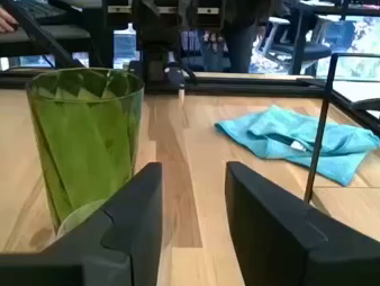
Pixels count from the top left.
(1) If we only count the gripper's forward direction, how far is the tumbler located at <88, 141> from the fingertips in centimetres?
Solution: Approx. 14.1 cm.
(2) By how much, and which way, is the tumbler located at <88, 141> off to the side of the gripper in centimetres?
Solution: Left: 6.4 cm.
